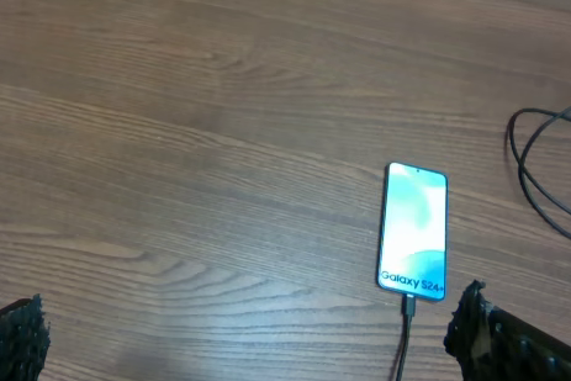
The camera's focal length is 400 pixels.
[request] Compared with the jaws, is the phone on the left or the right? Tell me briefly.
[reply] Right, as far as I can tell.
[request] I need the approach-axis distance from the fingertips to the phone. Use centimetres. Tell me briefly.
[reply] Around 31 cm to go.
